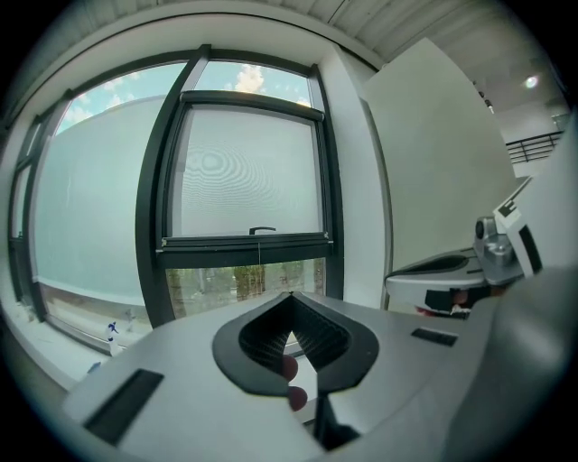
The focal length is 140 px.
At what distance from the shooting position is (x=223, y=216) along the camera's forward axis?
596 millimetres

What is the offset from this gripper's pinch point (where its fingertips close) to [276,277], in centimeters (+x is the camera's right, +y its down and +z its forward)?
(-6.9, 19.3, 56.0)

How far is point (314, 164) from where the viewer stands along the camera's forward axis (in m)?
0.758

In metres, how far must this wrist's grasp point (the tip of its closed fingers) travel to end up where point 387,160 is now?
0.582

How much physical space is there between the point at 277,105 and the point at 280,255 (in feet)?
2.783

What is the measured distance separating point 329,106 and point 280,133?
0.414 m

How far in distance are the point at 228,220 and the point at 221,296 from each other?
0.365m

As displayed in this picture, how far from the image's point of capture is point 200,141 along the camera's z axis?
534 millimetres

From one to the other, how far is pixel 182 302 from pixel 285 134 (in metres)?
1.038

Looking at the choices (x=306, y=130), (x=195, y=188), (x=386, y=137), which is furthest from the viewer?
(x=306, y=130)

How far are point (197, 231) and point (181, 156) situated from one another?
374 millimetres

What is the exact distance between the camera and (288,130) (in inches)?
27.50

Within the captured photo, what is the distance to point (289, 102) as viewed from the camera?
0.649 m

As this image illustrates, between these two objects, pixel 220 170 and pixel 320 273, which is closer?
pixel 220 170

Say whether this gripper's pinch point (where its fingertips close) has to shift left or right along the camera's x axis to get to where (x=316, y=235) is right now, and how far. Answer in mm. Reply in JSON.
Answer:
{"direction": "right", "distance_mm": 135}

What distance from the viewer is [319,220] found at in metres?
0.733

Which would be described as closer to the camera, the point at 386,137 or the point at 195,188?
the point at 386,137

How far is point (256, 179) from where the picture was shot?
25.42 inches

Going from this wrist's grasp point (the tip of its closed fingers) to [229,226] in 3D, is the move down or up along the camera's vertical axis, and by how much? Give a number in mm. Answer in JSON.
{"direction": "up", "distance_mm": 65}

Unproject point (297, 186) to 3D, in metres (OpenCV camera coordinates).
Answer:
(0.048, -0.237, 0.727)

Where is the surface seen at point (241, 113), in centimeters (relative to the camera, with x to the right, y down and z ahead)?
(-26.1, -64.5, 59.7)

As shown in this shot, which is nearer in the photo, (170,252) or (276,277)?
(170,252)

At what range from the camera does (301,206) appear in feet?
2.417

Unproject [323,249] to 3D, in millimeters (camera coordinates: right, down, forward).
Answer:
(185, 107, 703)

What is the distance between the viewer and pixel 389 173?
1.381 ft

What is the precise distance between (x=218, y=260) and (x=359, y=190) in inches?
26.90

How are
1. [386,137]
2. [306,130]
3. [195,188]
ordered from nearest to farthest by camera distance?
[386,137], [195,188], [306,130]
